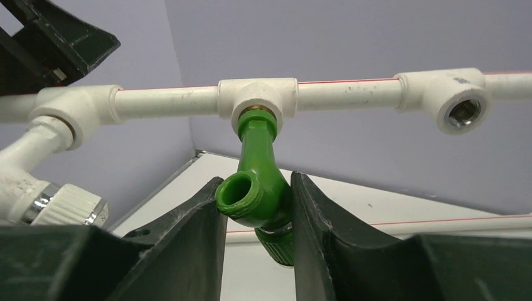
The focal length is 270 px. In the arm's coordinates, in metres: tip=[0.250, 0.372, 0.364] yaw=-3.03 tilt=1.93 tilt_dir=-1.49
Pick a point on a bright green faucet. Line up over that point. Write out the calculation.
Bright green faucet: pixel (253, 194)
Spot straight below the gripper: (259, 182)
Error right in the image ~ 0.000 m
Error up in the image ~ -0.031 m
Image right, in the arm's axes = (cos(yaw), sin(yaw)) = (cos(-3.03), sin(-3.03)) = (-0.994, -0.111)
Image up, in the arm's axes = (-sin(yaw), cos(yaw)) = (0.111, -0.994)
Move = error right * image right + error up * image up = 0.000 * (-0.994, -0.111) + (-0.031) * (0.111, -0.994) = (-0.003, 0.031) m
New position = tip + move = (0.250, 0.372) + (-0.003, 0.031) = (0.247, 0.403) m
Length of the move = sqrt((-0.003)**2 + 0.031**2) = 0.031 m
Lined up before moving (within 0.02 m)? 0.031 >= 0.02, so no
